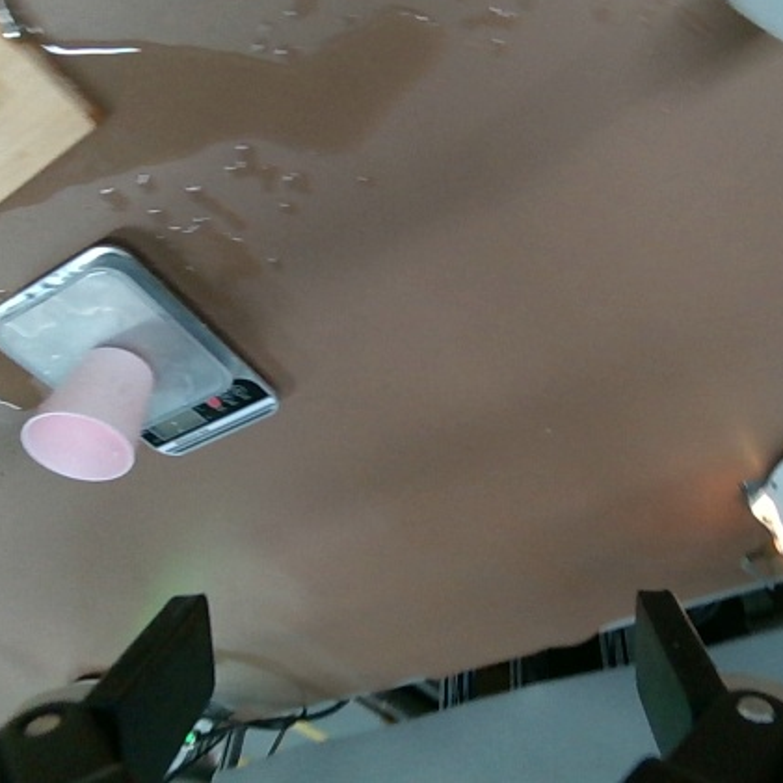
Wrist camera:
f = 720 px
The estimated width of the pink cup is 10.1 cm.
The depth of the scale is 54.0 cm.
The estimated distance from the pink cup at (82, 434) to the scale at (103, 298) is 10.3 cm.
